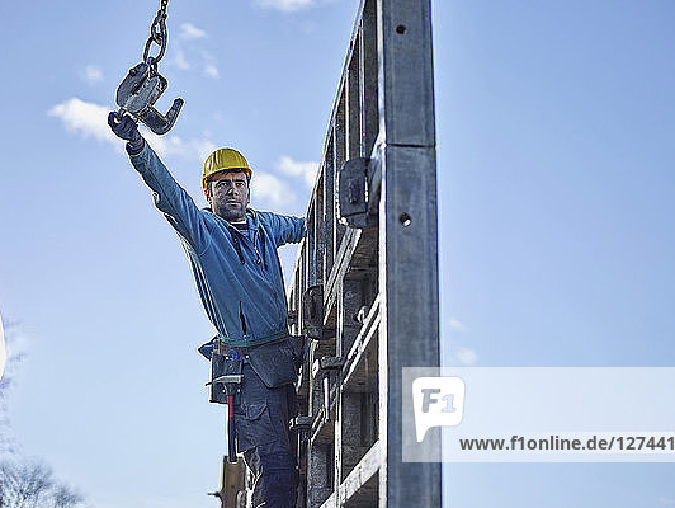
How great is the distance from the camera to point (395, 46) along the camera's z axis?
98.9 inches

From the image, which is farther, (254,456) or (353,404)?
(254,456)

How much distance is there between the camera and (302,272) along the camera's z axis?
5140mm

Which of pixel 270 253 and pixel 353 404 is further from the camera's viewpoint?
pixel 270 253

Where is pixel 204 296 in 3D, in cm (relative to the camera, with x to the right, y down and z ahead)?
(-62, 20, 442)

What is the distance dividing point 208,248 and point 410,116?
199 cm

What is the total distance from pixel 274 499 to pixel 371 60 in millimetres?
1935

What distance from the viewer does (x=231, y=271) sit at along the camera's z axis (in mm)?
4315

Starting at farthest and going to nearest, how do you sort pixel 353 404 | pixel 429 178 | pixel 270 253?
pixel 270 253 → pixel 353 404 → pixel 429 178

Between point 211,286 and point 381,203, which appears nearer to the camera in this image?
point 381,203

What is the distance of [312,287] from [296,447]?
3.08ft

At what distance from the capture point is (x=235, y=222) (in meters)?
4.62

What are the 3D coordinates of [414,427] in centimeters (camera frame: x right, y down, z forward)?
(18, 41, 224)

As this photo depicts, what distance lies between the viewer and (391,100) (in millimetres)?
2466

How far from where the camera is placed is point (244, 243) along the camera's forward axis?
446cm

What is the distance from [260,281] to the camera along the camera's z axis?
439 cm

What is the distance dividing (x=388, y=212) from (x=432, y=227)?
11cm

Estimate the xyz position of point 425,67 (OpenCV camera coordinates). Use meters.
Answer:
(0.23, -0.49, 2.51)

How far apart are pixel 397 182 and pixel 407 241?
0.16 meters

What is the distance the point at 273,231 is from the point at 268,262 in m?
0.34

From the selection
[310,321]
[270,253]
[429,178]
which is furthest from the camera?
[270,253]

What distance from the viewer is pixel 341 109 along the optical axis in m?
3.79

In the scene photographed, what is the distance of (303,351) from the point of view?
4.45 m
